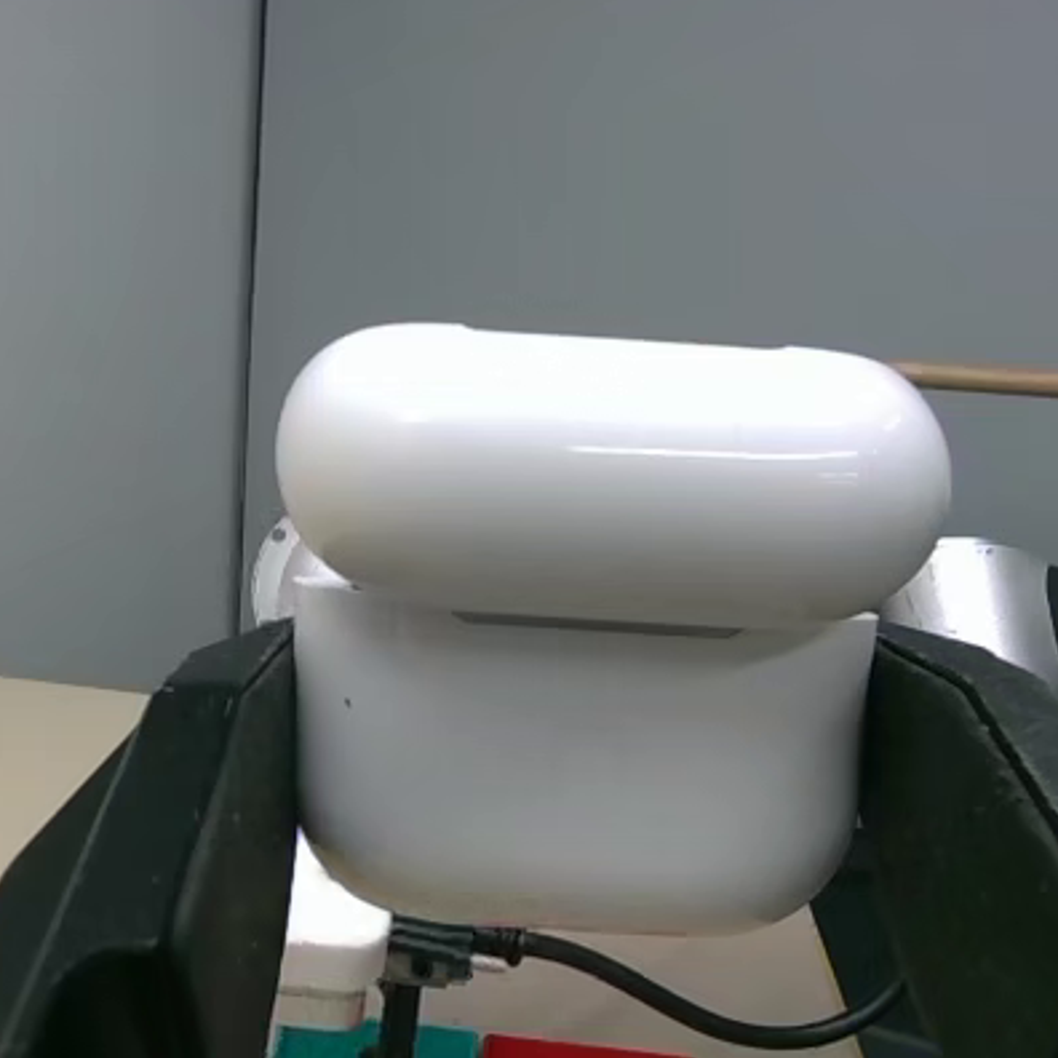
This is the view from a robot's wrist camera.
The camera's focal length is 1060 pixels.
Estimate how far from the lens the white case seen at x=607, y=645 is. Tell me briefly. Answer: 8.6 centimeters, roughly.
Guess how far the lid seen at x=613, y=468 is from the lens. Answer in a sentence. Answer: I'd estimate 7.4 centimeters.
Judging by the image, how wide do you think the white case seen at x=607, y=645 is? Tell me briefly. Answer: About 4.8 centimeters.
Using depth, how far is the white case seen at x=607, y=645 from the lid seen at x=613, y=468? Tell me briefly. Answer: About 1.8 centimeters, straight-line.
